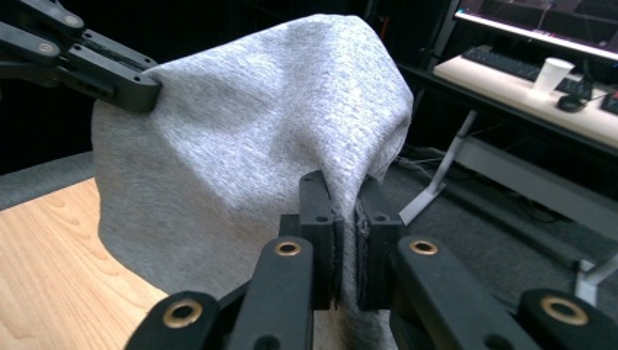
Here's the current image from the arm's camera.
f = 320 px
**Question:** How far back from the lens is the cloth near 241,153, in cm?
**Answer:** 15.4 cm

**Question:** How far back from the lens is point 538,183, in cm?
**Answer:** 137.7 cm

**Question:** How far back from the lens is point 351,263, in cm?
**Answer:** 8.8 cm

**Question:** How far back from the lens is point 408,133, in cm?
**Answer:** 200.4 cm

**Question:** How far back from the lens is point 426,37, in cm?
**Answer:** 155.7 cm

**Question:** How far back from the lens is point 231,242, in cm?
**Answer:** 16.5 cm

